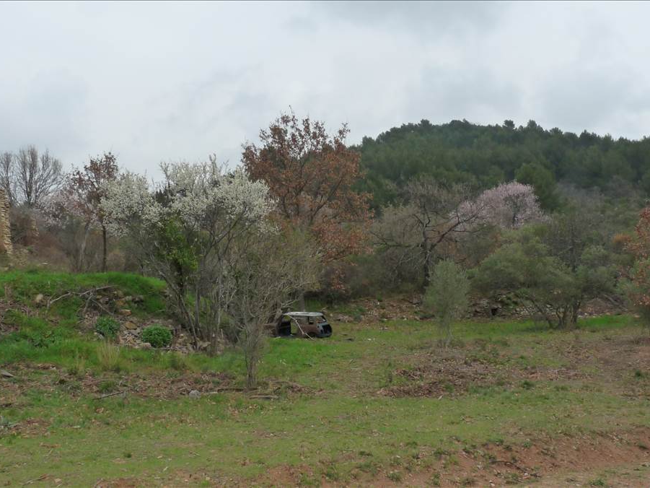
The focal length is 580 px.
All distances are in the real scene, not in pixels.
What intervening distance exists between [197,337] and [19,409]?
752 centimetres

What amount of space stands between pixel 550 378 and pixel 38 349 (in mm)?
13332

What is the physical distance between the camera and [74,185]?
30004 mm

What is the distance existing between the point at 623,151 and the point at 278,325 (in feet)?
205

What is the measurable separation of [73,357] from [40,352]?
862mm

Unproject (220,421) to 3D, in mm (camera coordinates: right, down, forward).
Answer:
(-1934, 3291, 10857)

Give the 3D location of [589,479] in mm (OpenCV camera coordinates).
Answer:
(3712, 3303, 7910)

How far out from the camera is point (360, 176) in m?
31.3

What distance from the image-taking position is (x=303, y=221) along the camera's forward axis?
2797 cm

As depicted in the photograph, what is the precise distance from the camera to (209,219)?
61.8 ft

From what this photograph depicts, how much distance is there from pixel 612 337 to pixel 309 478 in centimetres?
1831

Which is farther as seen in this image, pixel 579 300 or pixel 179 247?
pixel 579 300

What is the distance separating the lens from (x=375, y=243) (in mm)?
34697

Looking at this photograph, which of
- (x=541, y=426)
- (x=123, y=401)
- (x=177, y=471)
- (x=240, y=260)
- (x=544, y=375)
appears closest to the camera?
(x=177, y=471)

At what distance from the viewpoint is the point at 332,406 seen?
11.6 metres

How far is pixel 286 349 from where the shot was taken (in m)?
18.9

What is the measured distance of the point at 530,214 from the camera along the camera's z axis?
1812 inches

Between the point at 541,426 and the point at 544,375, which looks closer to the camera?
the point at 541,426

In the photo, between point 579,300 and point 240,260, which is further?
point 579,300

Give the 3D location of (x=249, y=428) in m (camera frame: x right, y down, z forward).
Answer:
(-1.30, 3.22, 10.18)

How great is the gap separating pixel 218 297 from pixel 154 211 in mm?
3350

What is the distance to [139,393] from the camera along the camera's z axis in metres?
12.9

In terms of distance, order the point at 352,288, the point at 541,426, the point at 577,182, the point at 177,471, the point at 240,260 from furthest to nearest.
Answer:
1. the point at 577,182
2. the point at 352,288
3. the point at 240,260
4. the point at 541,426
5. the point at 177,471
